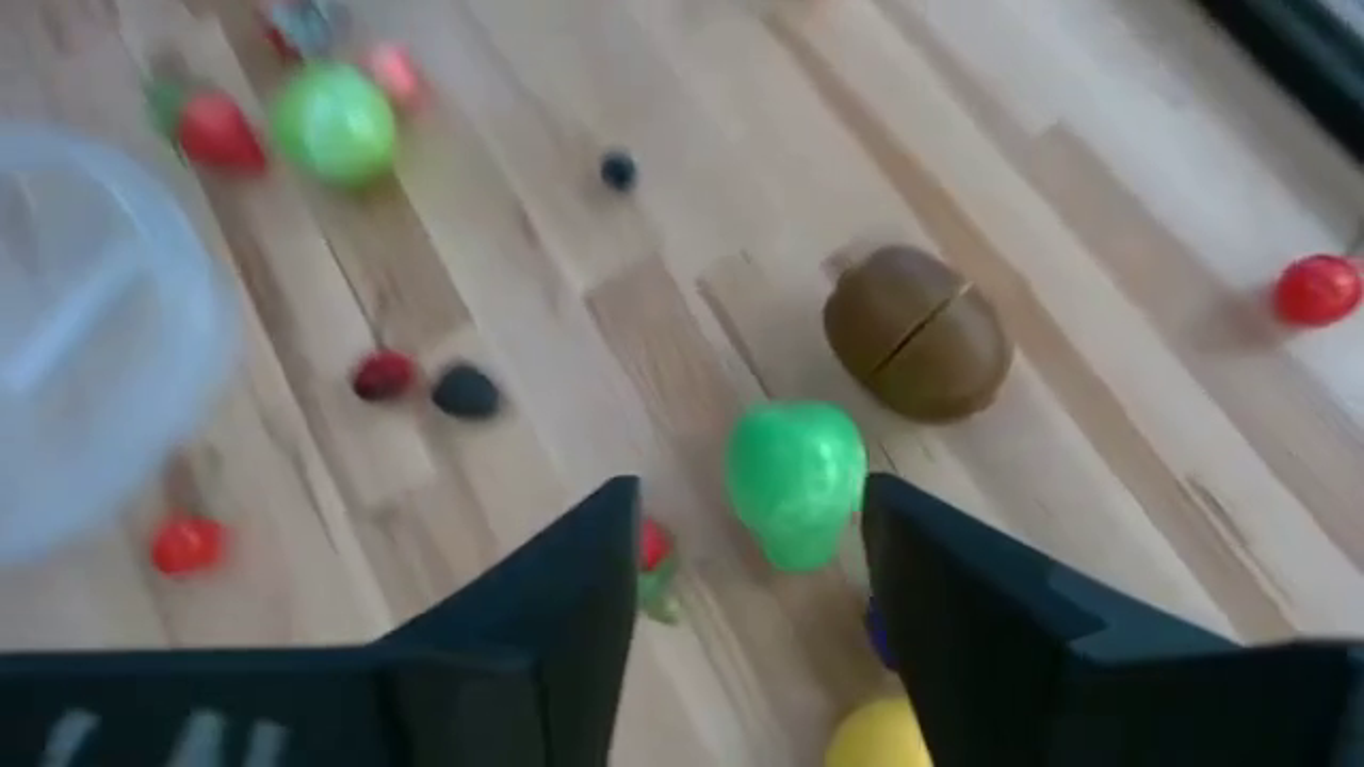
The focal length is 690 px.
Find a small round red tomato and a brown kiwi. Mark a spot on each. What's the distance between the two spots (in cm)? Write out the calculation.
Small round red tomato: pixel (1318, 290), depth ≈ 23.4 cm
Brown kiwi: pixel (921, 344), depth ≈ 22.5 cm
Offset in the image plane ≈ 14.0 cm
Depth offset = 23.4 - 22.5 = 0.9 cm
Straight-line distance = √(offset in the image plane² + depth offset²) = √(14.0² + 0.9²) = 14.0 cm
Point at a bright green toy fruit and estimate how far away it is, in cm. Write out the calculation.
Location: (333, 124)
Edges: (271, 124), (395, 124)
Size in the image = 395 - 271 = 124 px
True size ≈ 5.0 cm
Distance = focal length × true size / size in the image = 690 × 5.0 / 124 = 27.8 cm
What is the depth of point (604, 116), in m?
0.309
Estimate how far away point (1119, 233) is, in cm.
26.5
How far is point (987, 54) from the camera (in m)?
0.287
